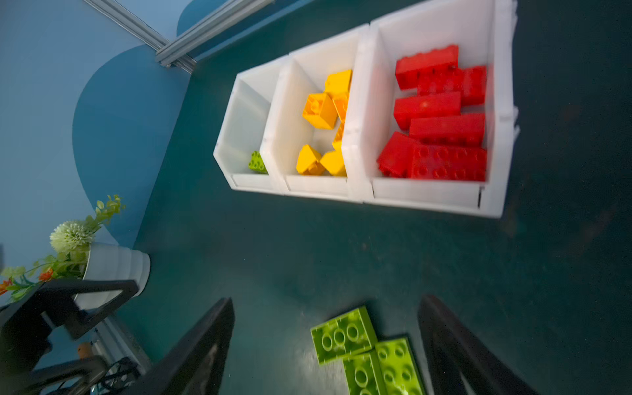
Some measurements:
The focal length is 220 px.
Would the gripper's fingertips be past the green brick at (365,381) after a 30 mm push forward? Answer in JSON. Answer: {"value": false}
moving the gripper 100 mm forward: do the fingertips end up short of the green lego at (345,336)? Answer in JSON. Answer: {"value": false}
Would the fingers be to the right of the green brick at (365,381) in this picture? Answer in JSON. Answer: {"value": false}
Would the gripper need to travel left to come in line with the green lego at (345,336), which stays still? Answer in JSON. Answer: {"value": false}
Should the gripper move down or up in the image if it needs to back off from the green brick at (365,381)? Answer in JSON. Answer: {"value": "up"}
